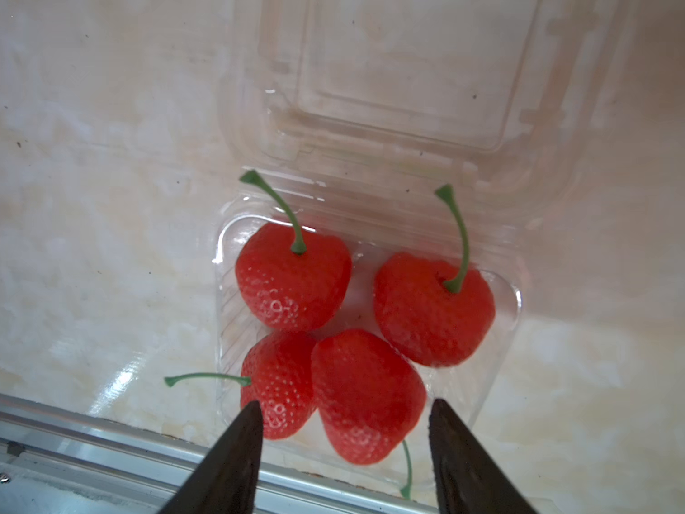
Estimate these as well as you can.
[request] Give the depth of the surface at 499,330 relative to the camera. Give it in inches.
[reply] About 5.1 in.
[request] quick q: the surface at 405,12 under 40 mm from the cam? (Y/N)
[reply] N.
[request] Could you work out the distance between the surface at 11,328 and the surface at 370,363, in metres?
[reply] About 0.218 m.
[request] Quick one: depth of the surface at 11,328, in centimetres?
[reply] About 17.8 cm.
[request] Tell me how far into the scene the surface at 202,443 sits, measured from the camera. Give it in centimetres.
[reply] About 18.8 cm.
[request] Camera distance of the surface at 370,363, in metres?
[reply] About 0.106 m.
